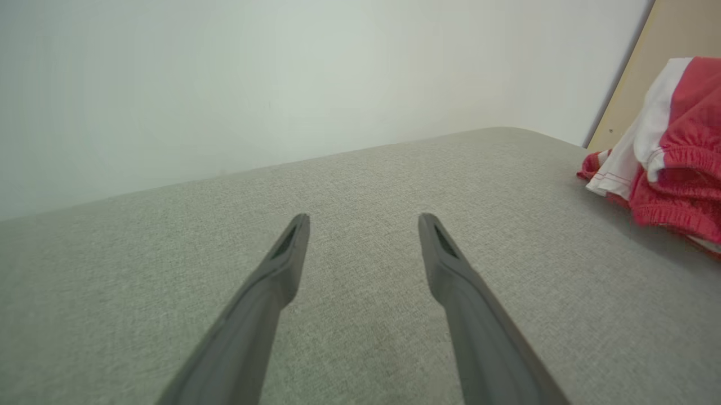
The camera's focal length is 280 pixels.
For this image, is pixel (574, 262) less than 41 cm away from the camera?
Yes.

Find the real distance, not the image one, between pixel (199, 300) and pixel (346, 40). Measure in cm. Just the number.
41.7

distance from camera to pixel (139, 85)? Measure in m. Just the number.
0.336

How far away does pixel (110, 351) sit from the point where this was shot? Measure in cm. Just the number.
12.3

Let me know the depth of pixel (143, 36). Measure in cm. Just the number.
32.0

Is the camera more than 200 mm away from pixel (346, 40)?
Yes.

